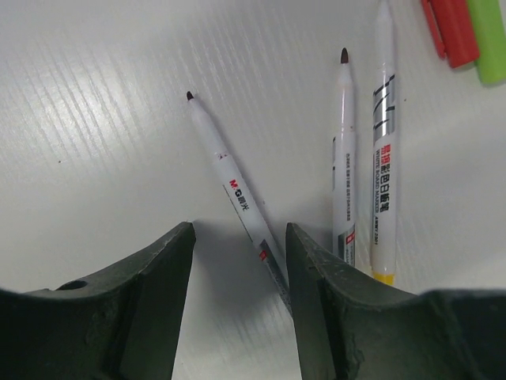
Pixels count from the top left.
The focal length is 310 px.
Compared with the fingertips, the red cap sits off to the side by 8.4 cm right.
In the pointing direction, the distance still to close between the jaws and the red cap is 5.0 cm.
